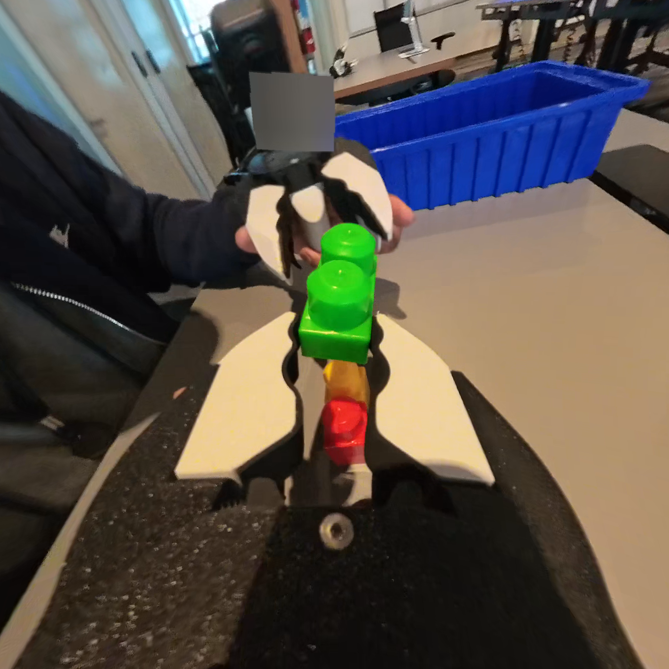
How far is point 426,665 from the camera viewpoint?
3.7 centimetres

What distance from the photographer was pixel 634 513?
163 millimetres

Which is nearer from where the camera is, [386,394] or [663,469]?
[386,394]

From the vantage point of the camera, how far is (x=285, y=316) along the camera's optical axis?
4.80 inches

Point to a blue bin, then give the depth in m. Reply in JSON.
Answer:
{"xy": [489, 145], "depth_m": 0.377}

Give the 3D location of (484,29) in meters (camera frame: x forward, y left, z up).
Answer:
(4.596, -2.462, 4.995)

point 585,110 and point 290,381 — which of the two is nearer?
point 290,381

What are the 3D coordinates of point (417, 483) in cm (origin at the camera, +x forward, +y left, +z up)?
(6.5, -1.9, -3.5)

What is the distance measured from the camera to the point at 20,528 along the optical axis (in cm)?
21.6

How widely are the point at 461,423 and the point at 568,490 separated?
6.64 inches

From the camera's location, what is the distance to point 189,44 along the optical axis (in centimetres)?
303.1

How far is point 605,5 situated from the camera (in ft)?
6.120

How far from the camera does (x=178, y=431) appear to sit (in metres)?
0.071

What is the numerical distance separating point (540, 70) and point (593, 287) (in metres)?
0.480

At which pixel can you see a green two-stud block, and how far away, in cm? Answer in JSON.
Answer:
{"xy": [338, 311], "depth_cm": 11.0}

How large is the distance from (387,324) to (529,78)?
68.0 centimetres

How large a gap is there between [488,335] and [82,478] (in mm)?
399

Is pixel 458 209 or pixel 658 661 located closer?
pixel 658 661

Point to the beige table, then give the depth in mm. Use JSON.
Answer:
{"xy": [525, 307], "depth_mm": 278}

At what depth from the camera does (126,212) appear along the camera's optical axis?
36.0cm
